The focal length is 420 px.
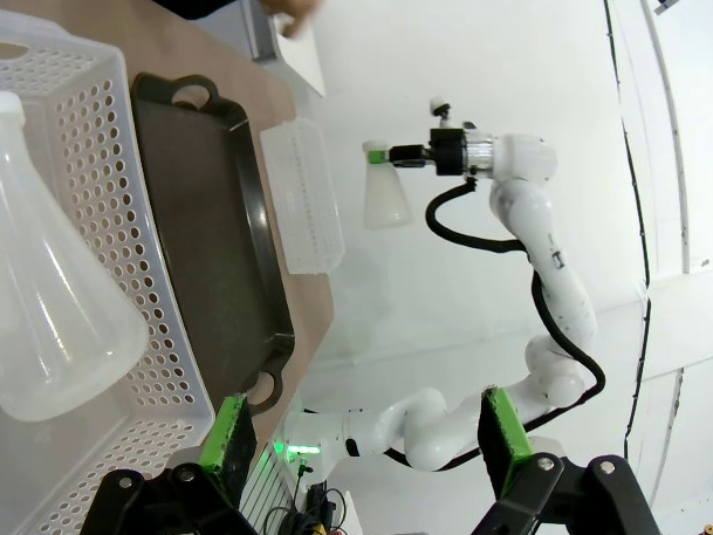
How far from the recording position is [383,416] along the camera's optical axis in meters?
1.03

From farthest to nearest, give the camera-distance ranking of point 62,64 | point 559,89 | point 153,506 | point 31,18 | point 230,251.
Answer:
point 559,89 → point 230,251 → point 62,64 → point 31,18 → point 153,506

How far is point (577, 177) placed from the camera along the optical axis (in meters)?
1.56

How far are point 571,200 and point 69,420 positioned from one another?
5.832 feet

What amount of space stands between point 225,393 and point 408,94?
1.38m

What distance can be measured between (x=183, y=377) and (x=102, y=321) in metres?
0.11

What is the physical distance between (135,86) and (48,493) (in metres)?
0.35

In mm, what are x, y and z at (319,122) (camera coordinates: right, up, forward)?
(-145, 564, 1583)

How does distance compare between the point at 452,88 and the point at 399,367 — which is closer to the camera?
the point at 452,88

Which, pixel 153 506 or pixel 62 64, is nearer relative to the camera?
pixel 153 506

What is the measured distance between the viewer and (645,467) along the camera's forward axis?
6.298 feet

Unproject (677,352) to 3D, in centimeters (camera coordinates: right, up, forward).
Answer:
(165.8, -43.4, 171.9)

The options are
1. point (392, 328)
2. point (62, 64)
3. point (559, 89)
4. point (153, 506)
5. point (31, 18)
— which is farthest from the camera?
point (392, 328)

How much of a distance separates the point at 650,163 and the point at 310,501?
1.87 metres

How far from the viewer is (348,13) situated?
4.732 feet

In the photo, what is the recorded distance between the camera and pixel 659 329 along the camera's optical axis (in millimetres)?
1699

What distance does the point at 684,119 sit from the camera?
1.43 m

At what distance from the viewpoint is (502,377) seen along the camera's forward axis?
1860mm

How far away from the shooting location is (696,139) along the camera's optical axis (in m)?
1.44

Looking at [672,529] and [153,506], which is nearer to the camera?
[153,506]

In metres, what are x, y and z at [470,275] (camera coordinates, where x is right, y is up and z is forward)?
(0.472, -0.033, 1.726)

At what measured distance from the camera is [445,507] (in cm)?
195.5

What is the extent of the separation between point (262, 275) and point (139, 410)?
0.35m
